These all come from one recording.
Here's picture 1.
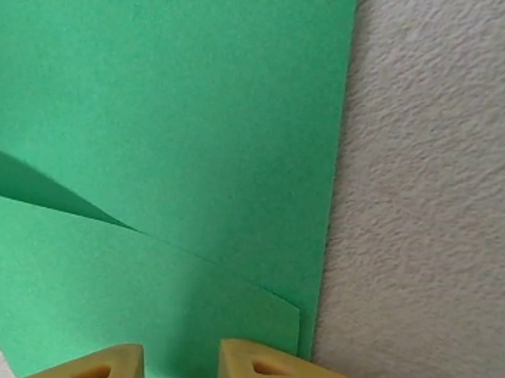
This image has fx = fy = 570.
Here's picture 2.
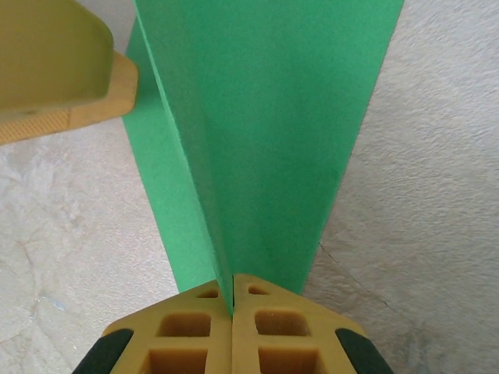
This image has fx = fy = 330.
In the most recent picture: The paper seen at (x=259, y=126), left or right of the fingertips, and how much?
Right by 0.007 metres
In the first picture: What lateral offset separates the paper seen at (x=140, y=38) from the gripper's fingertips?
Left by 0.007 metres
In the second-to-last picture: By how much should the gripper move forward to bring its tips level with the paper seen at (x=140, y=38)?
0.019 metres
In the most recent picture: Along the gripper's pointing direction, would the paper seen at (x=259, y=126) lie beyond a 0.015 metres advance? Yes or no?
Yes
